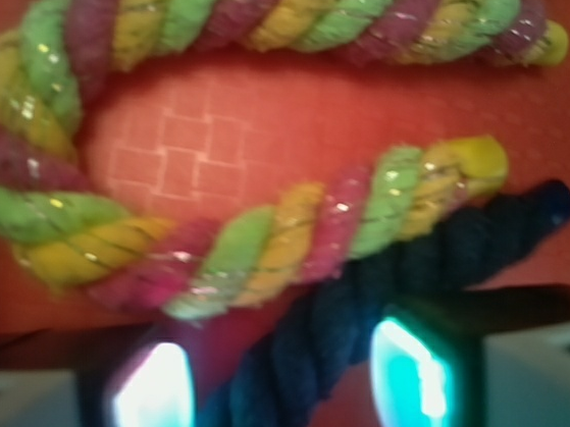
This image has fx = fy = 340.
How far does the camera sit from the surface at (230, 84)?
2.8 in or so.

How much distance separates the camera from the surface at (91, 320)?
Close to 2.5 in.

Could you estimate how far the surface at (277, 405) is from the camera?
2.5 in.

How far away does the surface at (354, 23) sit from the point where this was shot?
Estimated at 2.6 in.

